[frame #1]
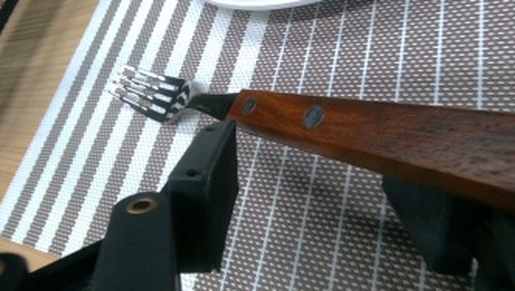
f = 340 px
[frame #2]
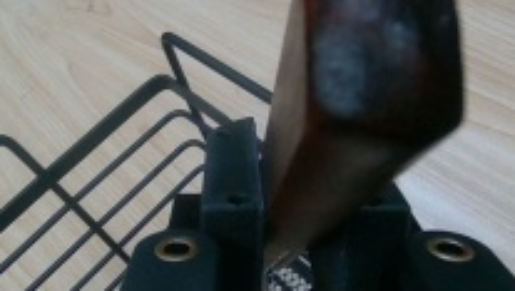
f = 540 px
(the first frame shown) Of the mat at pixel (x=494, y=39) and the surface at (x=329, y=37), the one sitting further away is the surface at (x=329, y=37).
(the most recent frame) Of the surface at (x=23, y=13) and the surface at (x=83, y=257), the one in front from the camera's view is the surface at (x=83, y=257).
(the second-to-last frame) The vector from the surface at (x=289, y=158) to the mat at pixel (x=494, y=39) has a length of 8.1 cm.
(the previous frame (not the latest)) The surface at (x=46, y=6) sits 29.0 cm from the camera.
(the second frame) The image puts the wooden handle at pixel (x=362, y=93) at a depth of 4.8 cm.
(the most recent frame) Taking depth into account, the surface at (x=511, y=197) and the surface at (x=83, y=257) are 21.4 cm apart.
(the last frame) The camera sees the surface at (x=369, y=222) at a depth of 7.8 cm.
